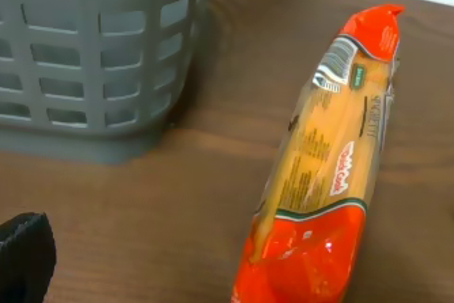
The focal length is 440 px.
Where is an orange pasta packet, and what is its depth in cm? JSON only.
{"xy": [309, 220], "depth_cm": 22.7}
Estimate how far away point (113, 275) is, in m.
0.24
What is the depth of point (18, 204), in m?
0.26
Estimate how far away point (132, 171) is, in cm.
29.1
